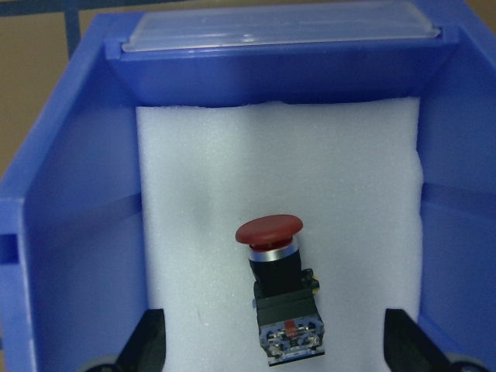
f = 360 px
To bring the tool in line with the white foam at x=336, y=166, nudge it right.
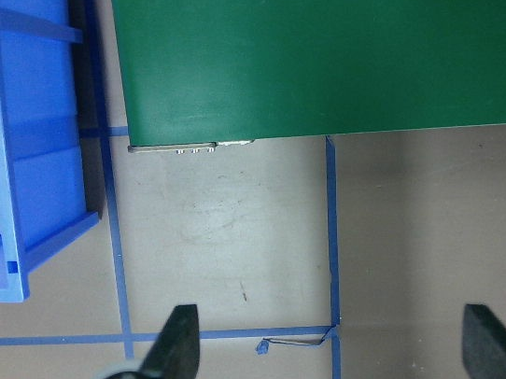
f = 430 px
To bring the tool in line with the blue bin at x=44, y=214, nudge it left.
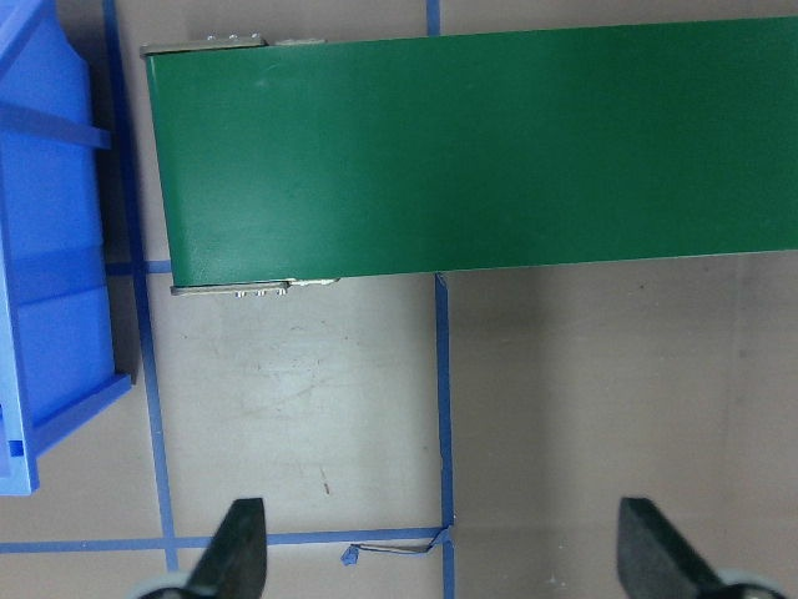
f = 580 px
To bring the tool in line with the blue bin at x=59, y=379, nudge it left.
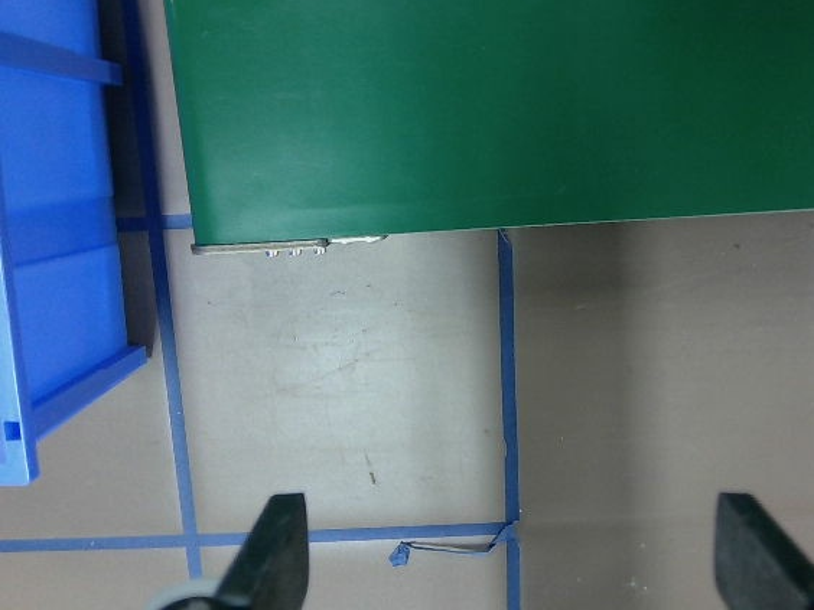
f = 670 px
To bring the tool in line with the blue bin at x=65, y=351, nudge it left.
